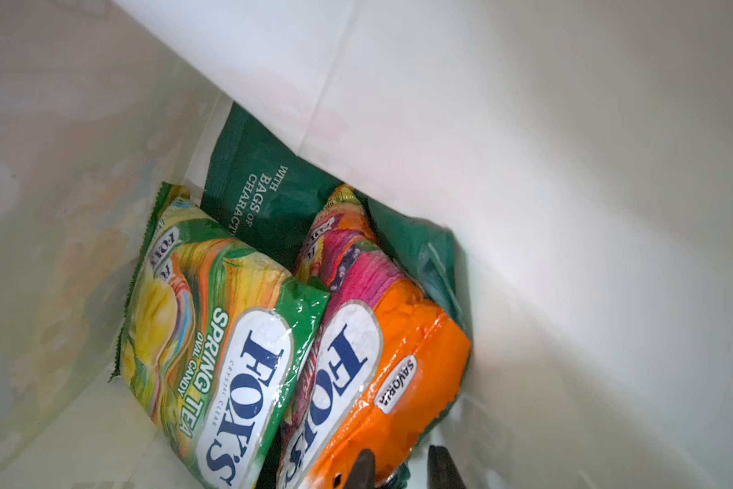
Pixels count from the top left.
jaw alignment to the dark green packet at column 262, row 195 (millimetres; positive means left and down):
(+87, -49)
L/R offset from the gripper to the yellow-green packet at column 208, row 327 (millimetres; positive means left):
+101
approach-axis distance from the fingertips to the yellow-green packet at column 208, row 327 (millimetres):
76
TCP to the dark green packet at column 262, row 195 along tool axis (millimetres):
141
